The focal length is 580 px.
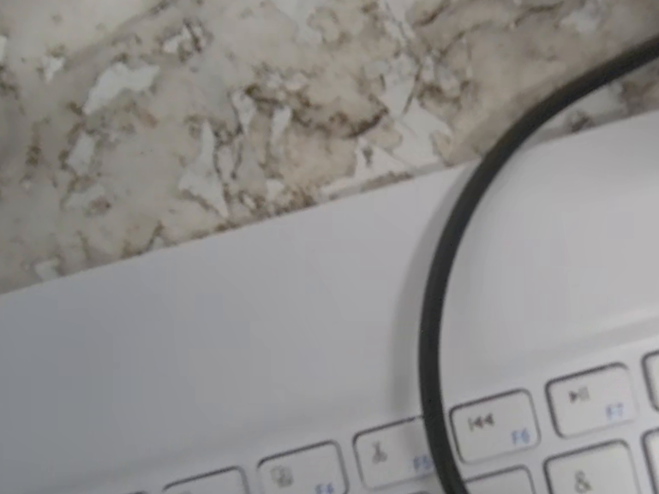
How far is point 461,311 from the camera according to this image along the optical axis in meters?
0.088

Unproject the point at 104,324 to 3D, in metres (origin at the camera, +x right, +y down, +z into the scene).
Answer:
(-0.036, 0.013, 0.104)

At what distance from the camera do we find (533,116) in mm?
89

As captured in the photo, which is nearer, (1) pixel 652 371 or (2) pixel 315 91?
(1) pixel 652 371

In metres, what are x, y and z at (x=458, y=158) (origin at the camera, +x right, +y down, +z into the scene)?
(0.022, -0.013, 0.094)

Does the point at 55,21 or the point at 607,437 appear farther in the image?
the point at 55,21

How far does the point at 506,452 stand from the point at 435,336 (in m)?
0.020

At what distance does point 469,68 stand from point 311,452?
63 mm

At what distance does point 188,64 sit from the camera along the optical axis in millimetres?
106

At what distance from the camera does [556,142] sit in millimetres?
90

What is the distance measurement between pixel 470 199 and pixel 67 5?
0.074 m

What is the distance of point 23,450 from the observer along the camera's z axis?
10.3 centimetres

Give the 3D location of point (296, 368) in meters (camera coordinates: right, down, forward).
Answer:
(-0.005, 0.019, 0.094)

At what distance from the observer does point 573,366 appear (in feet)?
0.270

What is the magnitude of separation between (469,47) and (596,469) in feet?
0.217

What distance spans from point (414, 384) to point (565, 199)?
3.7 centimetres

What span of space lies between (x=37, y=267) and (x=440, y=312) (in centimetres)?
6.8

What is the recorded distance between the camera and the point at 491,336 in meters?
0.086

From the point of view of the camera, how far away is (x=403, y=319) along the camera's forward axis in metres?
0.091

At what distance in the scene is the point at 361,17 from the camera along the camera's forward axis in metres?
0.100
